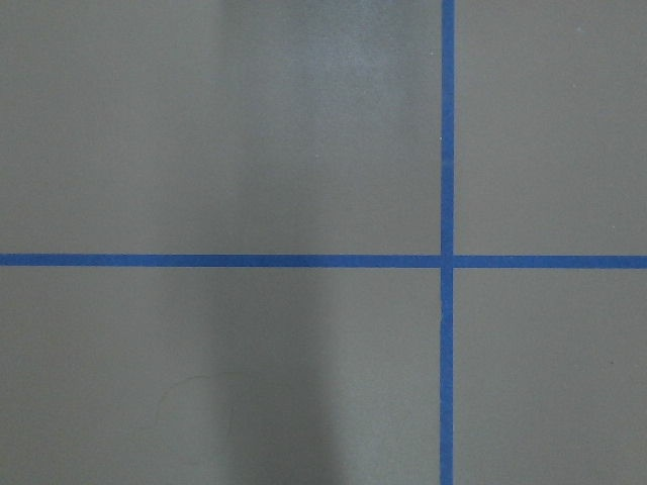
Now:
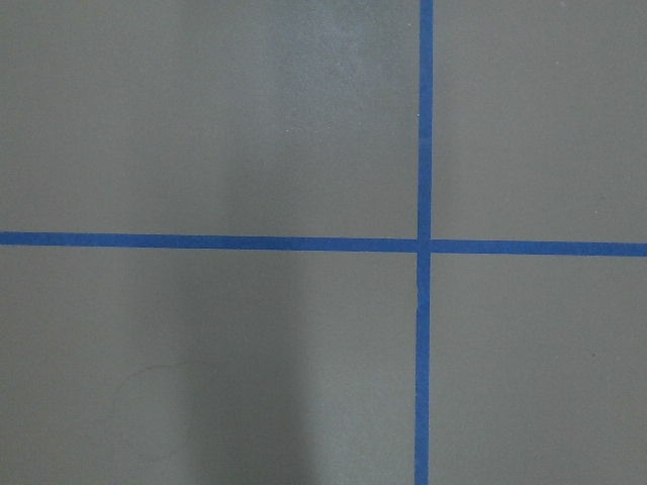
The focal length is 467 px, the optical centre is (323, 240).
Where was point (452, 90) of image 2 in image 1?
[472, 114]
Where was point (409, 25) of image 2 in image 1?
[431, 54]
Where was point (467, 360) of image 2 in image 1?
[489, 369]
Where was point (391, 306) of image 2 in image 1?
[417, 319]
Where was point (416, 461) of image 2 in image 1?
[441, 465]
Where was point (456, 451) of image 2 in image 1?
[479, 456]
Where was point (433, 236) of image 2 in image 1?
[455, 253]
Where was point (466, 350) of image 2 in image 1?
[488, 360]
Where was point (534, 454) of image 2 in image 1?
[554, 459]
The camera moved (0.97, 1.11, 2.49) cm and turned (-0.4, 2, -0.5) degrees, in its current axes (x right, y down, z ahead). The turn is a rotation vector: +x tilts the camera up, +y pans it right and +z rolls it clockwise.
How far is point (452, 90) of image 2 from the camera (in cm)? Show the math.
Match in image 1: (472, 114)
Lens distortion: small
With the camera's turn undone = (472, 114) rotated by (0.4, -2, 0.5) degrees = (456, 113)
Shift in y = 113 - 90 = 23 px
Pixels from centre = 113 - 240 = -127 px
Depth = (focal length · move down - pixels from centre · move ahead) / shift = (467 · 1.11 - (-127) · 2.49) / 23 = (518.37 - (-316.23)) / 23 = 834.6 / 23 = 36.3 cm
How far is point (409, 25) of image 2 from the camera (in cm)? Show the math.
Match in image 1: (431, 54)
Lens distortion: small
With the camera's turn undone = (431, 54) rotated by (0.4, -2, 0.5) degrees = (416, 52)
Shift in y = 52 - 25 = 27 px
Pixels from centre = 52 - 240 = -188 px
Depth = (focal length · move down - pixels from centre · move ahead) / shift = (467 · 1.11 - (-188) · 2.49) / 27 = (518.37 - (-468.12)) / 27 = 986.49 / 27 = 36.5 cm
